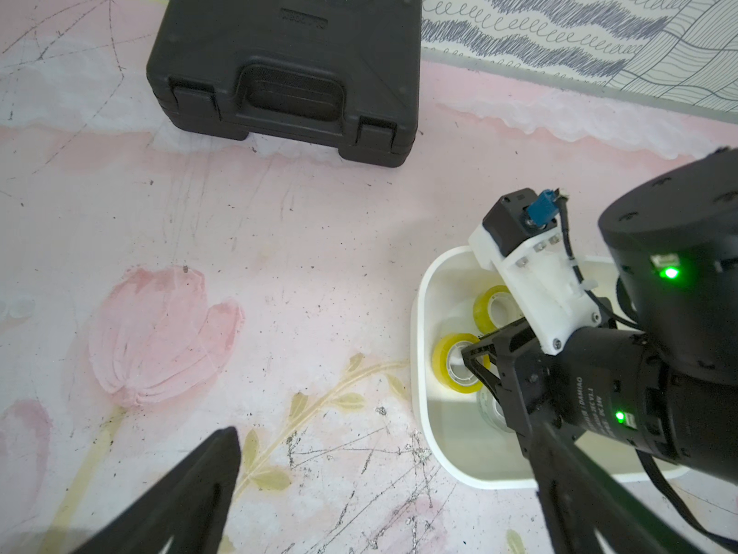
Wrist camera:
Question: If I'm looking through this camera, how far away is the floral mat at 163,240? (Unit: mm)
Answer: 285 mm

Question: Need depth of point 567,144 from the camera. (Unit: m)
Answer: 0.38 m

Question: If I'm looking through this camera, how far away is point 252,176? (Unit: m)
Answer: 0.31 m

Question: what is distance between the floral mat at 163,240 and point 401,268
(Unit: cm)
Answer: 22 cm

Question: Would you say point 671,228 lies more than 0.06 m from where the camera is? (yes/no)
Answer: yes

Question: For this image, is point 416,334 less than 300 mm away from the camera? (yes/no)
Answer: yes

